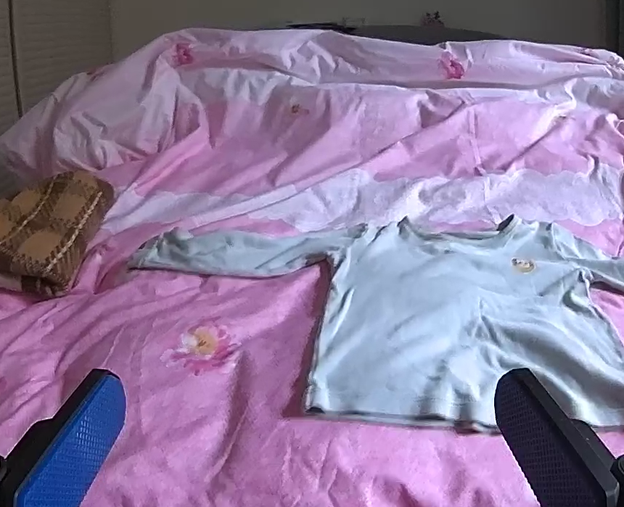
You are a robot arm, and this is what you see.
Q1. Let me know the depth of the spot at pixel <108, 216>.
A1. Approx. 691 mm.

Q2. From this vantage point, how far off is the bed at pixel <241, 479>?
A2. Approx. 303 mm.

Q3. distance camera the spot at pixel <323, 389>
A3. Approx. 355 mm.

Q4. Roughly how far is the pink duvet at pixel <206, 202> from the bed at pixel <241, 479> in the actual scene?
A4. Approx. 509 mm.

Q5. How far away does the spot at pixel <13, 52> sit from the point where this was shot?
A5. Approx. 1422 mm.

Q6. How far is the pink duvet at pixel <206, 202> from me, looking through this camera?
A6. Approx. 727 mm.

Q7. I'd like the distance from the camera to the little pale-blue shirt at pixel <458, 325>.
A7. Approx. 438 mm.

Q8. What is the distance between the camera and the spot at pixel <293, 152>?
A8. Approx. 814 mm.

